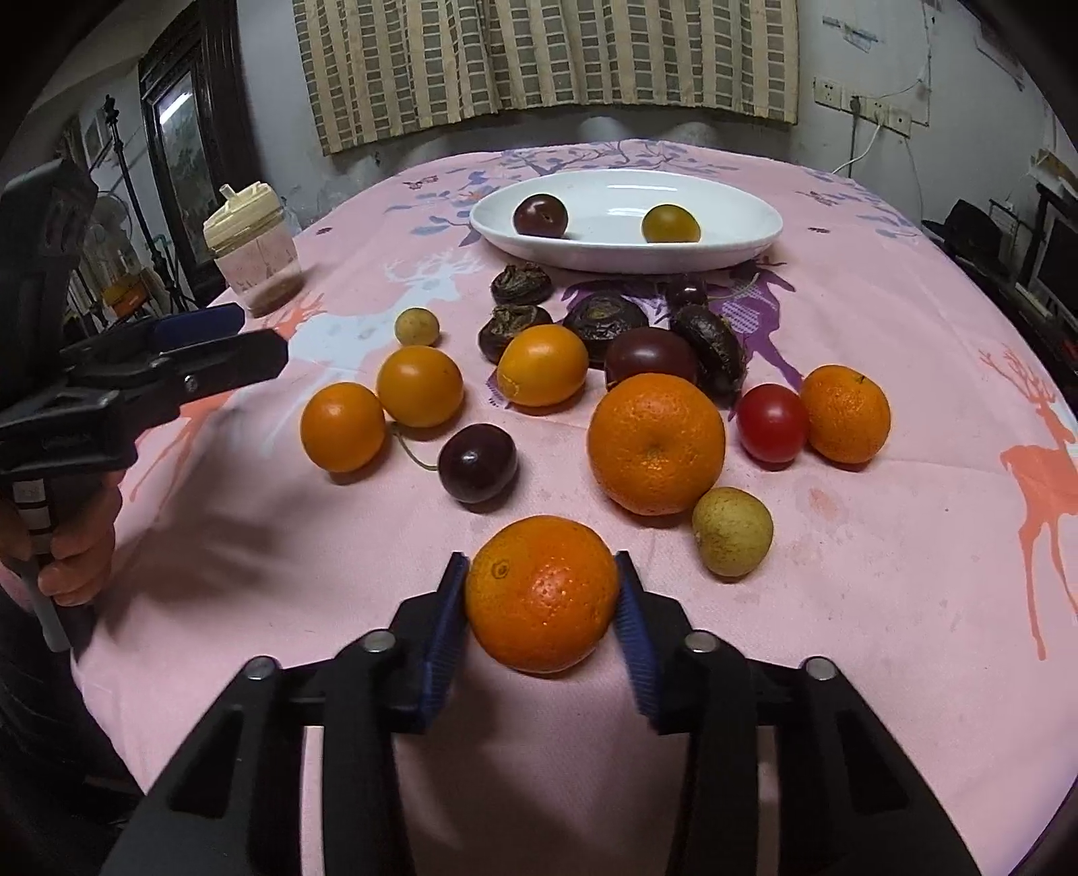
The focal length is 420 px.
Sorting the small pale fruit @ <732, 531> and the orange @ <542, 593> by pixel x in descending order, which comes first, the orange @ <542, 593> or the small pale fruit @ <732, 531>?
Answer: the small pale fruit
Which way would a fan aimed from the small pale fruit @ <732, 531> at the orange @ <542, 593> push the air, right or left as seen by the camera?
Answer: left
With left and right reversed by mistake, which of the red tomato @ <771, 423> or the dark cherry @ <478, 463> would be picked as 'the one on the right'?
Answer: the dark cherry
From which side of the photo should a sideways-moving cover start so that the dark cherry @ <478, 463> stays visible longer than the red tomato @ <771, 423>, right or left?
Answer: right
